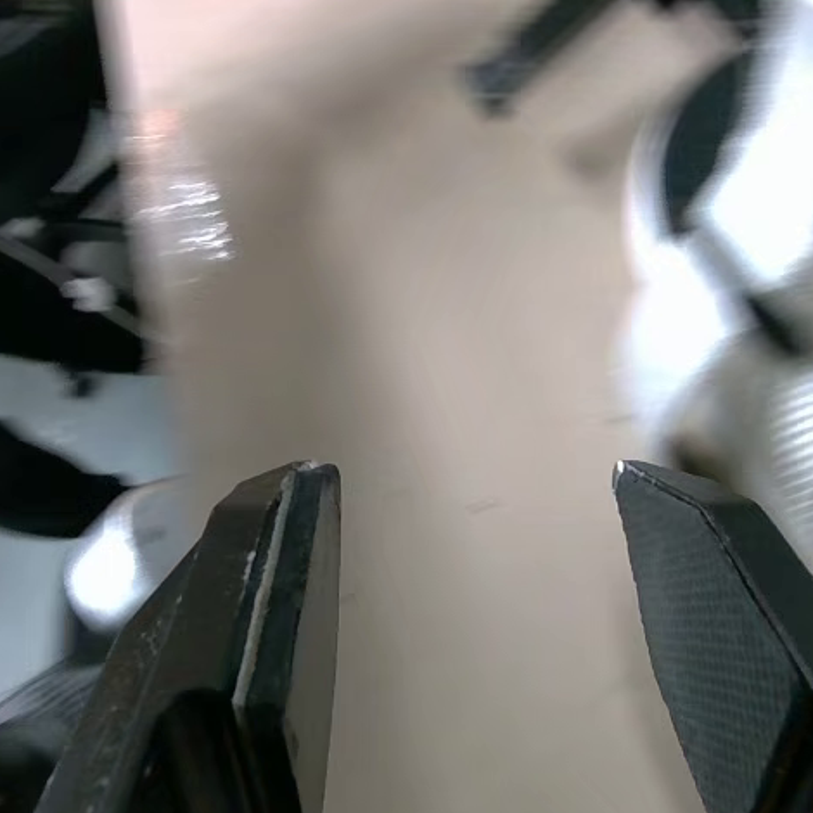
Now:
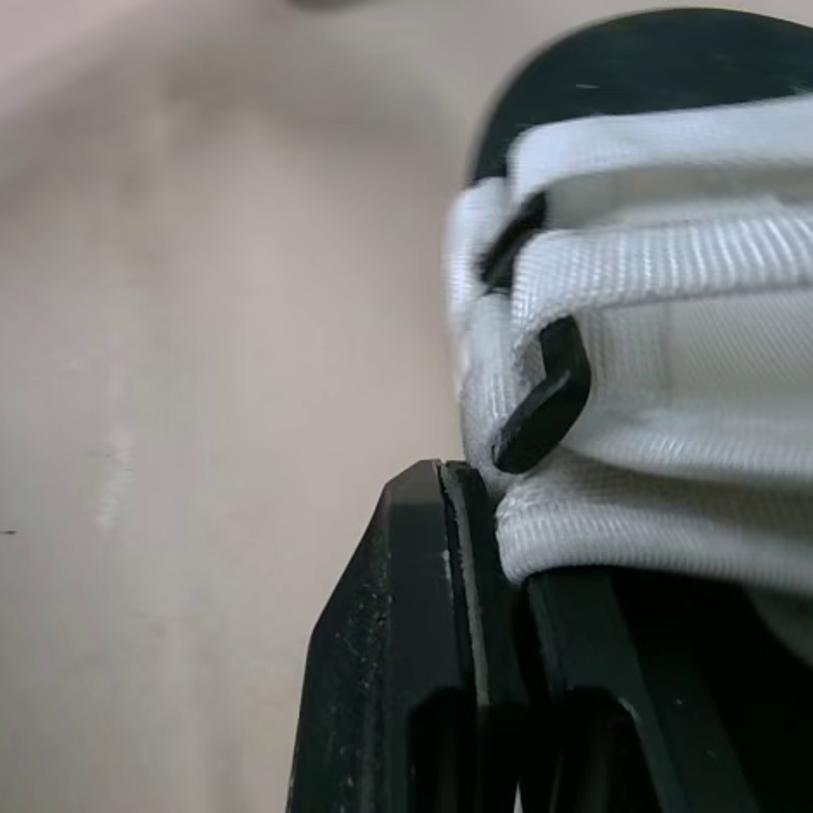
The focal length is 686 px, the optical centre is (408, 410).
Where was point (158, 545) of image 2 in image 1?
hidden
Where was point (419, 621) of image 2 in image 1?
on the gripper
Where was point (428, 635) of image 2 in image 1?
on the gripper
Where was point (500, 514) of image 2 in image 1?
moved
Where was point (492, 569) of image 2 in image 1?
on the gripper
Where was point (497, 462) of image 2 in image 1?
on the gripper
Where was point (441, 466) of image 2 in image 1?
on the gripper
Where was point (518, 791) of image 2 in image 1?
on the gripper
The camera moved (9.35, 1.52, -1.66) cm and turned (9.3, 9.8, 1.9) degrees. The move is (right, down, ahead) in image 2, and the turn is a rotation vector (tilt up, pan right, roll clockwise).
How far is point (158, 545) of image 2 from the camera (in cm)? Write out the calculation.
Match in image 1: hidden, so can't triangulate
Depth by eye: about 14.1 cm
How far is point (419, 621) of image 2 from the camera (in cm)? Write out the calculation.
Match in image 1: it moves with the camera, so can't triangulate
Depth by eye: about 5.9 cm
